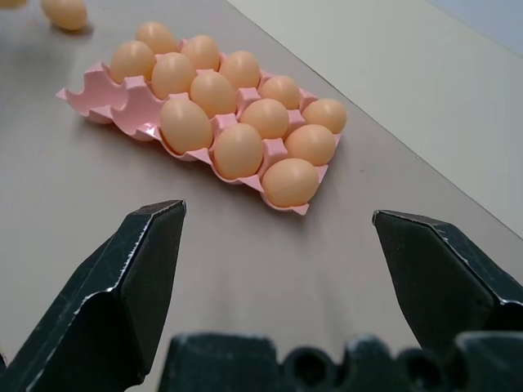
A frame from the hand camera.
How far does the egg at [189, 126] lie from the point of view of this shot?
In this image, the depth of the egg at [189, 126] is roughly 24.9 centimetres.
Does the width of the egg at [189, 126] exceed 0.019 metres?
Yep
